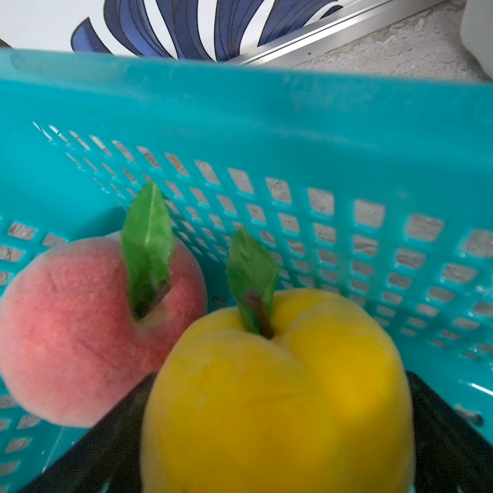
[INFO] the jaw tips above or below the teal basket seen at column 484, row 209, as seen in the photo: below
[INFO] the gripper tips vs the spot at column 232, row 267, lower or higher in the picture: lower
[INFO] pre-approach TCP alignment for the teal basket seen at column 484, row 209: right 3.2 cm, up 7.1 cm
